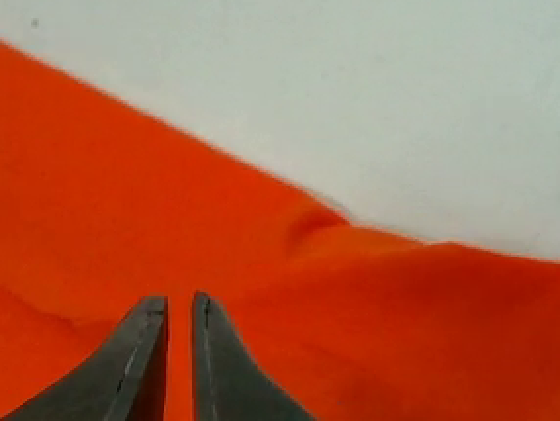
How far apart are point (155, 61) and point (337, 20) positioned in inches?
3.41

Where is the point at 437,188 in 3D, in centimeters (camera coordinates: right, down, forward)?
(5.4, -0.7, 27.2)

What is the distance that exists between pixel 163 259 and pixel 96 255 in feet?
0.107

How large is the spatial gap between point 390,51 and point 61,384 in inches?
9.07

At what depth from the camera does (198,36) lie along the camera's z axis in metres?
0.342

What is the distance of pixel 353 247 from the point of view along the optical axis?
26.5cm

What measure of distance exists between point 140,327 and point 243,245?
6.42 inches

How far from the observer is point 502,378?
23.3 cm

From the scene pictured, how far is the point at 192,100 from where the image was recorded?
1.085 ft

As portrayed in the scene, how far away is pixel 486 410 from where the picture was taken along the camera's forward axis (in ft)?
0.761

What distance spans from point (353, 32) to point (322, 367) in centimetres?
13.4

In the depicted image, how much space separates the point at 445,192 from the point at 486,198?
1.4 cm

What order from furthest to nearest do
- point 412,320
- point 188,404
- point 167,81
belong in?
1. point 167,81
2. point 412,320
3. point 188,404

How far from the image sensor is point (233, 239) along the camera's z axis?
286 millimetres

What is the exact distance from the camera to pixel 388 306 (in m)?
0.251

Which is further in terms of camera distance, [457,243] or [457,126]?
[457,126]

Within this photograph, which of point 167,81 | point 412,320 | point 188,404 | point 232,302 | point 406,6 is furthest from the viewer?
point 167,81

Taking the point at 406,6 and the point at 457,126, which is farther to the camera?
the point at 406,6

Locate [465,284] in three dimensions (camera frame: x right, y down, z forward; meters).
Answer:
(0.057, 0.023, 0.242)

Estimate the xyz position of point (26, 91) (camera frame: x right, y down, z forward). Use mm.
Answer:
(-125, -59, 369)

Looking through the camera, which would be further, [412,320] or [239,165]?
[239,165]

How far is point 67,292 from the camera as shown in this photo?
0.308 m

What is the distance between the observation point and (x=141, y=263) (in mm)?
299
